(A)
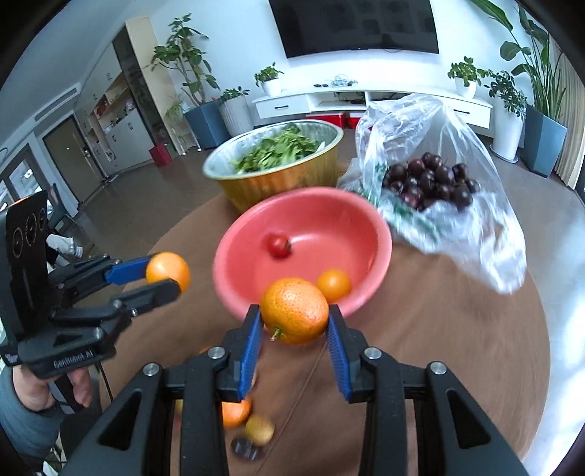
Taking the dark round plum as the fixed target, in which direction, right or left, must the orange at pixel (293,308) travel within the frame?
Right.
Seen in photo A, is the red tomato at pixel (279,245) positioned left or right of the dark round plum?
Left.
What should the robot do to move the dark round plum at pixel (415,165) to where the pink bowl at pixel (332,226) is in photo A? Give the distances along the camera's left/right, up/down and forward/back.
Left: 13.4 centimetres / down: 9.8 centimetres / forward: 1.0 centimetres.
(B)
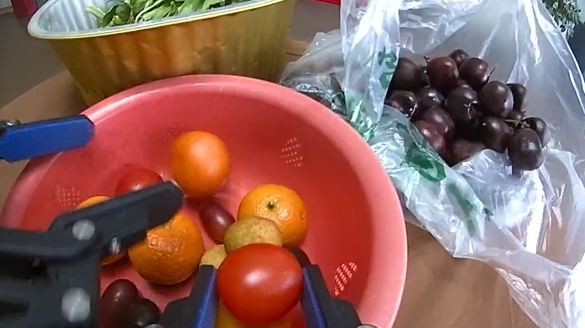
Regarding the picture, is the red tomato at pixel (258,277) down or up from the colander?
Down.
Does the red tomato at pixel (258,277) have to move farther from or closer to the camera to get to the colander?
Farther.
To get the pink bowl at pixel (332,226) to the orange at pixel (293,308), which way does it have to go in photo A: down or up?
Down.
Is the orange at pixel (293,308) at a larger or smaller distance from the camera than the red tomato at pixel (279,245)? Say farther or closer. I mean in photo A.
Closer.
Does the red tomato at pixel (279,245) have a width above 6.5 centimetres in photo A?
No.
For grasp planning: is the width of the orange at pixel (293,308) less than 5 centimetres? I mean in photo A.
Yes.
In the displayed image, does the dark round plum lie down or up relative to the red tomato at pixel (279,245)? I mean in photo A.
Up.
